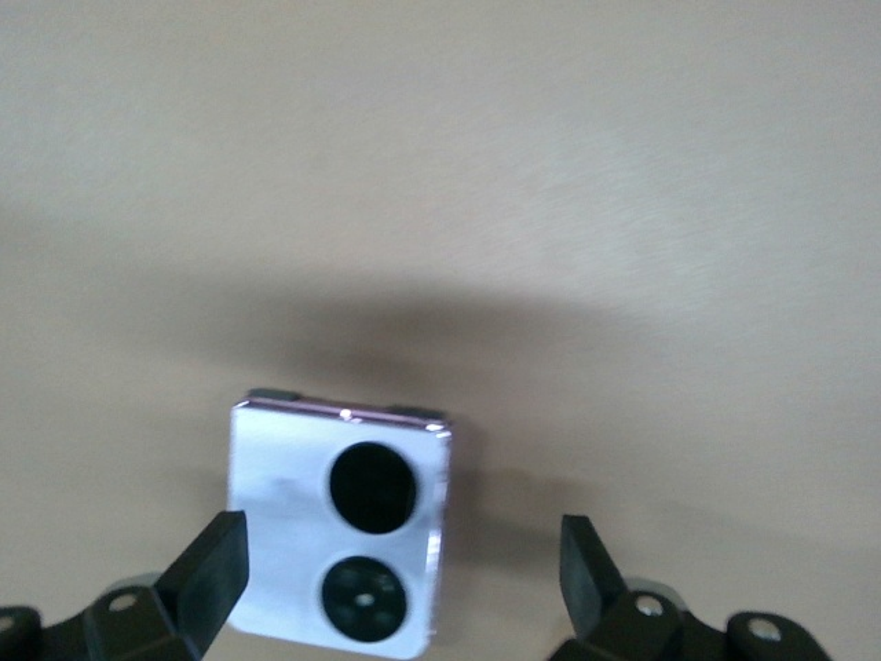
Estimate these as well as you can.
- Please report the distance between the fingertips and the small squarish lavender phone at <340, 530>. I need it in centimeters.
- Distance is 3.1 cm.
